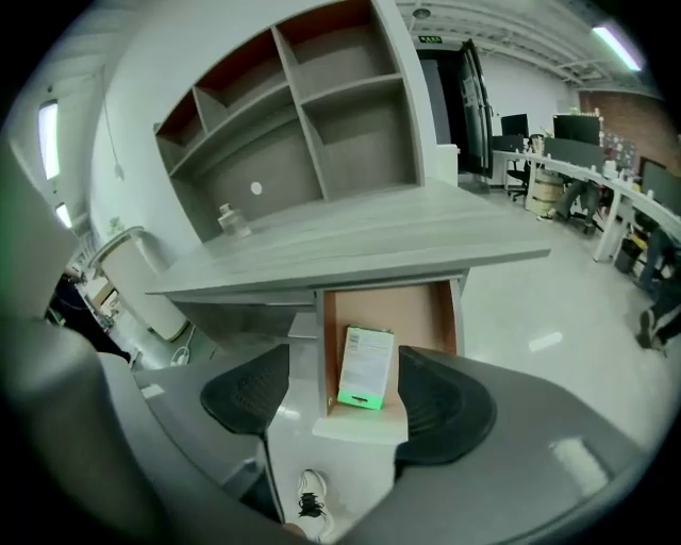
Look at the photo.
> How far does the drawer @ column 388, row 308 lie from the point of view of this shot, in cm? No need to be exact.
Looks like 24 cm.
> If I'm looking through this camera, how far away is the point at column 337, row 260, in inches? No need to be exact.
6 in.
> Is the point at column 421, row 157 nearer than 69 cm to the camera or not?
Yes
